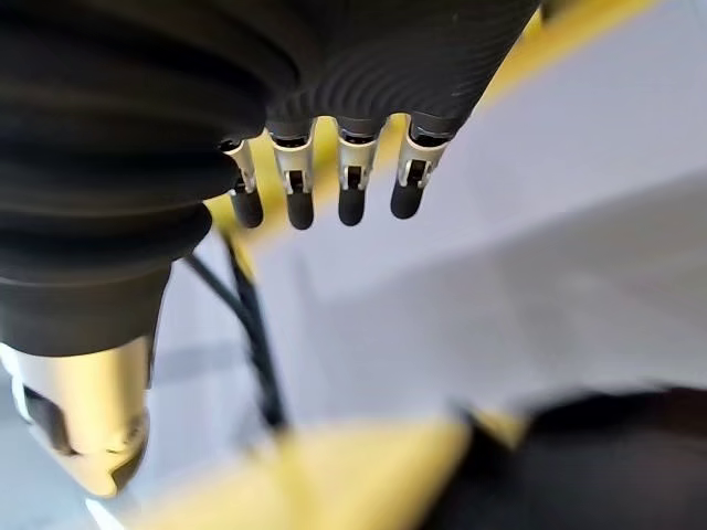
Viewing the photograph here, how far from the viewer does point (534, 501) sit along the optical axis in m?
0.11

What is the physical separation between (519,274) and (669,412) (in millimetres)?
428

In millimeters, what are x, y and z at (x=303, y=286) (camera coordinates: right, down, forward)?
(-77, 10, 795)

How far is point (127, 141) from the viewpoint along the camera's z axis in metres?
0.06

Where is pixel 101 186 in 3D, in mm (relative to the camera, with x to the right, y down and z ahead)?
(-42, -17, 63)

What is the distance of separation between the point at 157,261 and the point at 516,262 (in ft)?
1.69

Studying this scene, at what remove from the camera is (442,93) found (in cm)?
8.4

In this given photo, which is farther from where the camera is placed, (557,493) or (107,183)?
(557,493)

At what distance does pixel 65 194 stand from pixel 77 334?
0.10m

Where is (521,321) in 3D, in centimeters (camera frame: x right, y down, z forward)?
(26.5, 5.7, 50.0)

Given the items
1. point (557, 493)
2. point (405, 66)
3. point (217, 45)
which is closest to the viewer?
point (217, 45)

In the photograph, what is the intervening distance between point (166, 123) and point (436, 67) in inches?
2.19

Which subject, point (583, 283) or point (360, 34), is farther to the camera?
point (583, 283)

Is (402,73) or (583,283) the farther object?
(583,283)

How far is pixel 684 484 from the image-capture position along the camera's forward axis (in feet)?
0.31

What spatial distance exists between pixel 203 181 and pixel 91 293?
0.07 m

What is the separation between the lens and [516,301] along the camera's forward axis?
50.5cm

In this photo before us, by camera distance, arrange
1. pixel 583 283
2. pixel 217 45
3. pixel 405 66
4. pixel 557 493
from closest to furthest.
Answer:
1. pixel 217 45
2. pixel 405 66
3. pixel 557 493
4. pixel 583 283

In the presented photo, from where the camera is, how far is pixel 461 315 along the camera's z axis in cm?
55.9

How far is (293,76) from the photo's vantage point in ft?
0.22

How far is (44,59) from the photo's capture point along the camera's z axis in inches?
1.75

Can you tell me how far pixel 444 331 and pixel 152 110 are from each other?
1.883 ft

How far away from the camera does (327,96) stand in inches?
3.14
